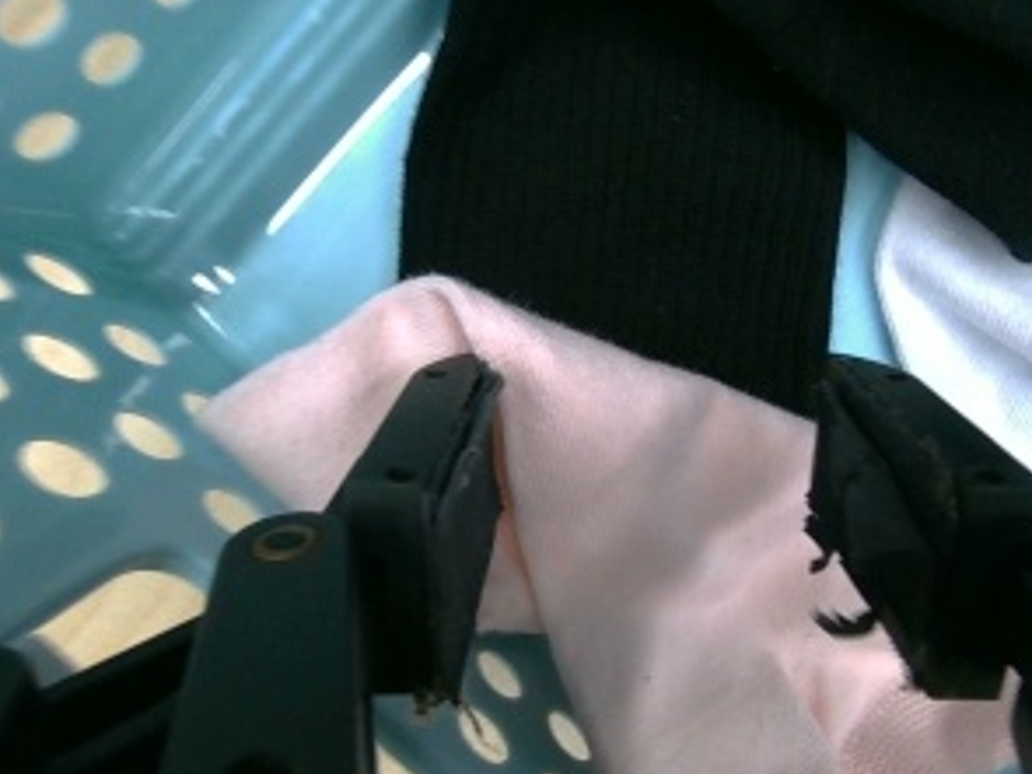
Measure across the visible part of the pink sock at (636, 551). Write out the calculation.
True size ≈ 4.4 cm
Opposite edges: (552, 646), (769, 404)
Size in pixels = sqrt((769 - 552)^2 + (646 - 404)^2) = 325 px
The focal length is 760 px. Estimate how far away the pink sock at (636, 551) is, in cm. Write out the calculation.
Depth = focal length * true size / size in pixels = 760 * 4.4 / 325 = 10.3 cm
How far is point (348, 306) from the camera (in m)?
0.13
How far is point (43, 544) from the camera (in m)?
0.08
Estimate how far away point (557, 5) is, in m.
0.12
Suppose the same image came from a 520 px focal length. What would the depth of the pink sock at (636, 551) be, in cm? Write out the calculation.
Depth = focal length * true size / size in pixels = 520 * 4.4 / 325 = 7.0 cm
